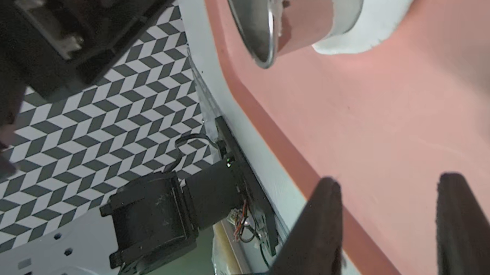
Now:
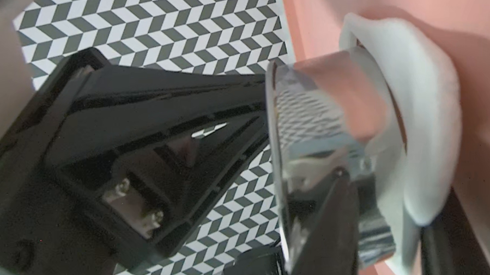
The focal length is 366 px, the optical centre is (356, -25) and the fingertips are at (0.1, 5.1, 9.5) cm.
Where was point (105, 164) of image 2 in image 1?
out of view
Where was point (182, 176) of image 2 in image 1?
[99, 13]
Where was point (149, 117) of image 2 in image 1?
out of view
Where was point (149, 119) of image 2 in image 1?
out of view
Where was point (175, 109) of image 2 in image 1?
out of view
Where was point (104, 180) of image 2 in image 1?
out of view
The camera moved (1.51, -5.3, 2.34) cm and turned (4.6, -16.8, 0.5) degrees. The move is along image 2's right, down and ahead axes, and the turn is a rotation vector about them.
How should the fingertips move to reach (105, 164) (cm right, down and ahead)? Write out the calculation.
Match in image 1: out of view, so can't triangulate
Depth by eye: about 13.5 cm
Right of the camera: about -9.3 cm
Down from the camera: about 6.5 cm
From the fingertips = (right, down, depth) - fingertips = (-9.3, 6.5, 13.5) - (0.1, 5.1, 9.5) = (-9.4, 1.4, 4.0) cm
Is that point where the fingertips would close? no
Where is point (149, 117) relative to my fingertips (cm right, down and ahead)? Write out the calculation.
Match in image 1: out of view, so can't triangulate
Depth by eye: about 13.5 cm
Right of the camera: about -7.7 cm
Down from the camera: about 4.9 cm
From the fingertips = (right, down, depth) - fingertips = (-7.7, 4.9, 13.5) - (0.1, 5.1, 9.5) = (-7.8, -0.2, 4.0) cm
Is that point where the fingertips would close? no
